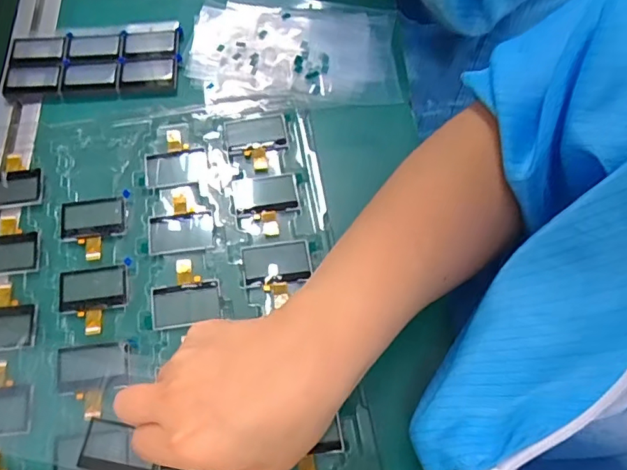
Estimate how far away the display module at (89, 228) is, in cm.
36.3
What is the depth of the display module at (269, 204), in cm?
36.3
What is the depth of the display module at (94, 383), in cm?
32.0
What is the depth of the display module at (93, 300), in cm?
34.2
